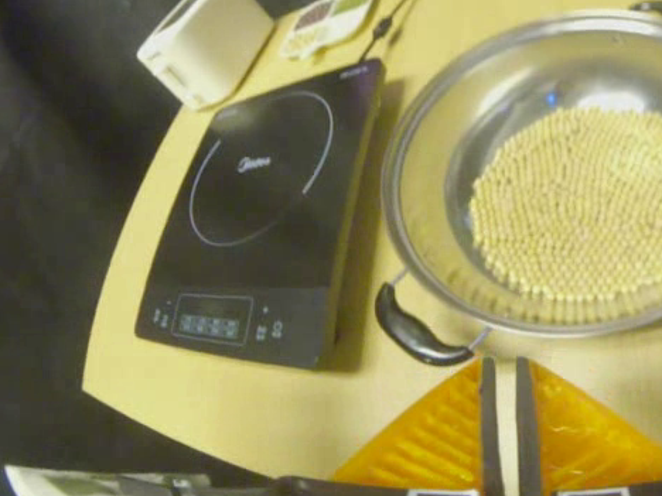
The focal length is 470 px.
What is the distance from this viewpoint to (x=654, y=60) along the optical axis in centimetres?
24.9

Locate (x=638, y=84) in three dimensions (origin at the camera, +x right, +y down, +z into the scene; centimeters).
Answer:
(23.6, -14.5, 27.4)

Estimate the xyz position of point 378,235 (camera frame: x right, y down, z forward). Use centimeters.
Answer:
(4.1, -1.2, 39.1)

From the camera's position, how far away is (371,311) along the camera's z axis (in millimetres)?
365

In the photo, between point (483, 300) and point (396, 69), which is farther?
point (396, 69)

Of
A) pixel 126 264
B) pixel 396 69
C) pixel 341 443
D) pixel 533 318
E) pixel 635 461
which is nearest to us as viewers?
pixel 635 461

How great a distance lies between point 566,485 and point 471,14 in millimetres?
560

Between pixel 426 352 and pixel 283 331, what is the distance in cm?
14.1

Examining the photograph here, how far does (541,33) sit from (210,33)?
1.773 feet

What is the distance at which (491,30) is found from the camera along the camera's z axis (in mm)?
434

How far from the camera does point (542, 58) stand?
0.317m

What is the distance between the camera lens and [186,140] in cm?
73.6

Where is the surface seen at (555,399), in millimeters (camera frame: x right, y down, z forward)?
(59, 52, 113)

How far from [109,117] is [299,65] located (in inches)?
19.40

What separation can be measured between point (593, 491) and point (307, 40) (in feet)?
2.295

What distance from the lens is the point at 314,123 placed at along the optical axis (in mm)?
442

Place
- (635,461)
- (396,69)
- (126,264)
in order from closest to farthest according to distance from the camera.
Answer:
(635,461) < (396,69) < (126,264)

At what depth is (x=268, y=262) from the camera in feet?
1.292

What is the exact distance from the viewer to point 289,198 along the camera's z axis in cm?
41.3

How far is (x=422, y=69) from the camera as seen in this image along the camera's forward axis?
1.534 ft

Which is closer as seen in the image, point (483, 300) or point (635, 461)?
point (635, 461)

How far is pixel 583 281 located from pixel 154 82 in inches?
32.19

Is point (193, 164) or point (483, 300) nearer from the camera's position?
point (483, 300)
